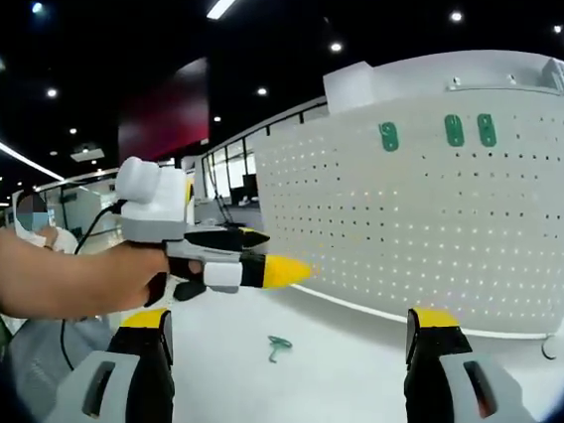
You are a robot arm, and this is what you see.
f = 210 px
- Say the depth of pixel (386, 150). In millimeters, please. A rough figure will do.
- The camera is 280 millimeters from pixel (386, 150).
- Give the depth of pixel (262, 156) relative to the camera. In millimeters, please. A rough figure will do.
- The depth is 502 millimeters.
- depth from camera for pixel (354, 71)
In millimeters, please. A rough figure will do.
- The camera is 2297 millimeters from pixel (354, 71).
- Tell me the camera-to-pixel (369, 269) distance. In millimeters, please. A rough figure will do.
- Approximately 339 millimeters.
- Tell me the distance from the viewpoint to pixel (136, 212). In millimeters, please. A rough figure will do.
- I'd estimate 150 millimeters.
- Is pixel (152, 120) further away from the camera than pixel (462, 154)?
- yes
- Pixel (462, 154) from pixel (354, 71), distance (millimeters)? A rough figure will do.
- They're about 2900 millimeters apart.
